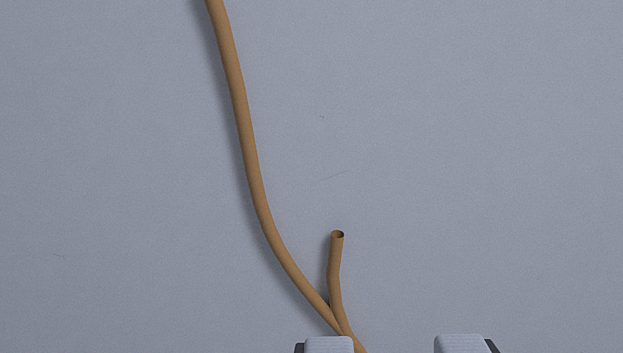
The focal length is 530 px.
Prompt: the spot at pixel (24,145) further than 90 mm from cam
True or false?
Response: true

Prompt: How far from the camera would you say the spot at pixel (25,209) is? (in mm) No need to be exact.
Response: 226 mm

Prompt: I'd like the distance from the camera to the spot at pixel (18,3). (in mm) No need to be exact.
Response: 183 mm

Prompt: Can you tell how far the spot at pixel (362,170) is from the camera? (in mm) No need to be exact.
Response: 223 mm

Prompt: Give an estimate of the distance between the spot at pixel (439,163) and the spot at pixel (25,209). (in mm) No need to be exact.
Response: 177 mm

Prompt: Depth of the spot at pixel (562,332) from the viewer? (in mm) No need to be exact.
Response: 280 mm

